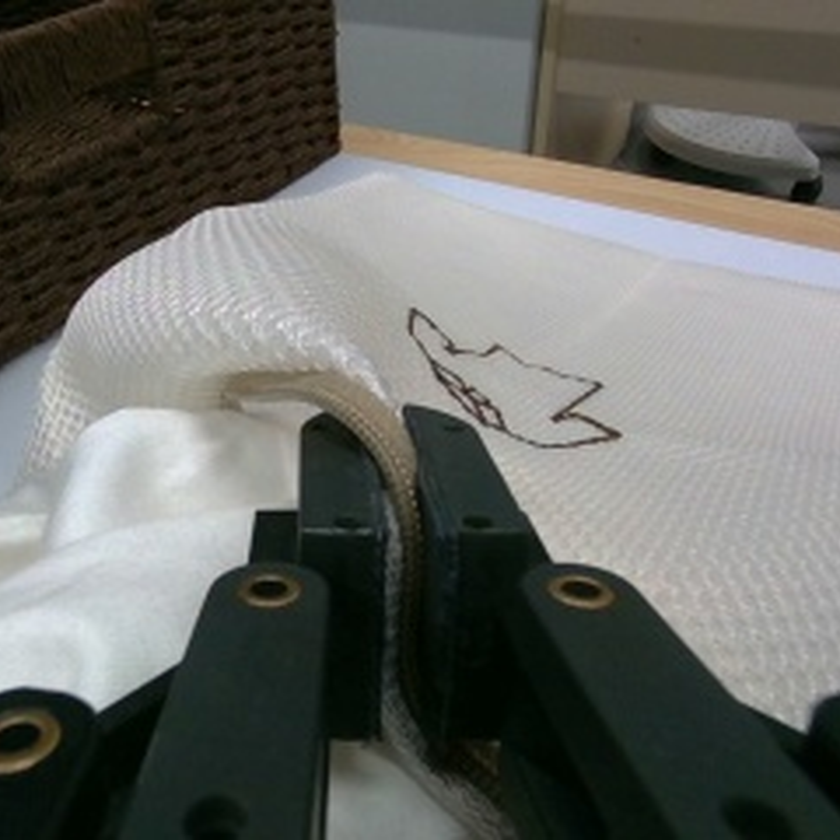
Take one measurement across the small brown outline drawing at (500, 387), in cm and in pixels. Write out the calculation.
Actual span ≈ 7.1 cm
Endpoints: (429, 359), (620, 436)
Span in pixels = √((620 - 429)² + (436 - 359)²) = 206 px
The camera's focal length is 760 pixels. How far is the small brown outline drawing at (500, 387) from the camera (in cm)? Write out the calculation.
Depth = focal length × actual span / span in pixels = 760 × 7.1 / 206 = 26.2 cm
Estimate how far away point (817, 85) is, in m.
1.135
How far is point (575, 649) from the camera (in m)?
0.062
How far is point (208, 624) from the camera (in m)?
0.065
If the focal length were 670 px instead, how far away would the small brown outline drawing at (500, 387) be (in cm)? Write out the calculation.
Depth = focal length × actual span / span in pixels = 670 × 7.1 / 206 = 23.1 cm
